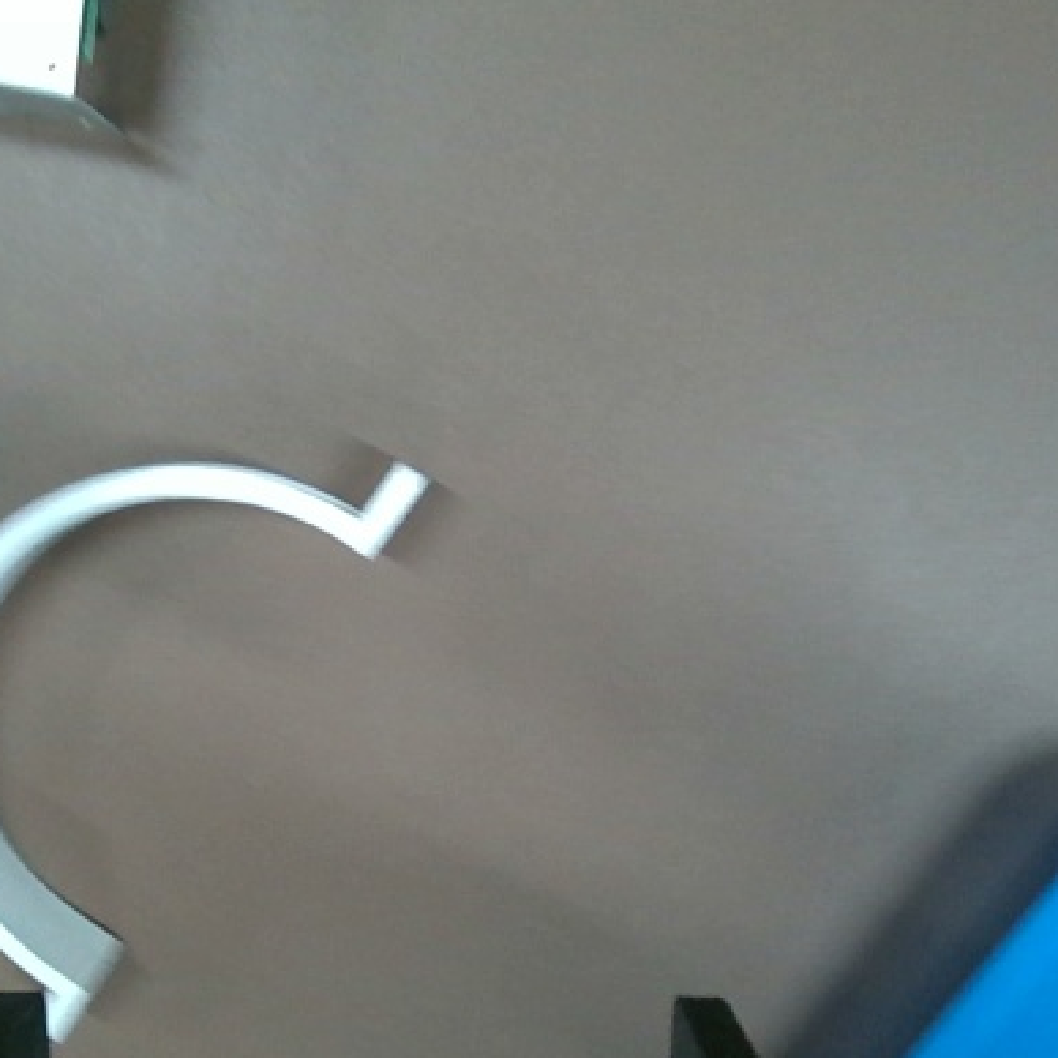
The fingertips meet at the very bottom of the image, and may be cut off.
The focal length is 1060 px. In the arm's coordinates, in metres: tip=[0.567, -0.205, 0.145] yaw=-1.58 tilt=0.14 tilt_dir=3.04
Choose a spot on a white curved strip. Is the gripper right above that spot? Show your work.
White curved strip: pixel (20, 914)
Going straight down, the gripper lands at: (396, 748)
Offset right in the image ≈ -0.112 m
Offset up in the image ≈ -0.045 m
Image right, in the arm's axes = (cos(yaw), sin(yaw)) = (cos(-1.58), sin(-1.58)) = (-0.009, -1.000)
Image up, in the arm's axes = (-sin(yaw), cos(yaw)) = (1.000, -0.009)
Move = offset right × image right + offset up × image up = -0.112 × (-0.009, -1.000) + (-0.045) × (1.000, -0.009) = (-0.044, 0.112) m
New position = tip + move = (0.567, -0.205) + (-0.044, 0.112) = (0.523, -0.093) m
Distance to move = √((-0.044)² + 0.112²) = 0.120 m
Lined up (within 0.02 m)? 0.120 ≥ 0.02, so no
